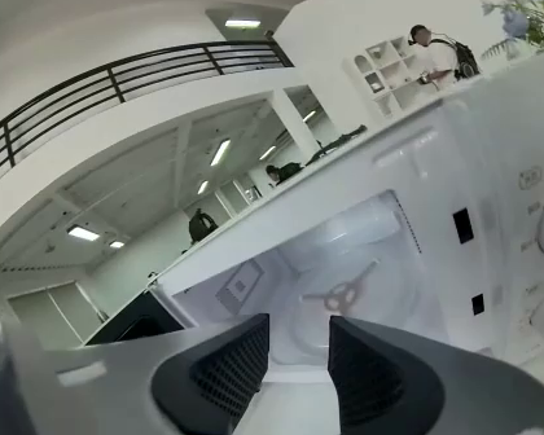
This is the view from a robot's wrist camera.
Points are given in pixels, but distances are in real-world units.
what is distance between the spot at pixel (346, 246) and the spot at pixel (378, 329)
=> 36.3 centimetres or so.
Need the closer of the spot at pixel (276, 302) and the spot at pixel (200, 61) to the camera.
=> Closer: the spot at pixel (276, 302)
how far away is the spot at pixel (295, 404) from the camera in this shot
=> It's about 21.4 centimetres away.
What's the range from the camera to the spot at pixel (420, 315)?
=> Maybe 17.5 centimetres.
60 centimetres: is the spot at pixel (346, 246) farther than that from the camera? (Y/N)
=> N.
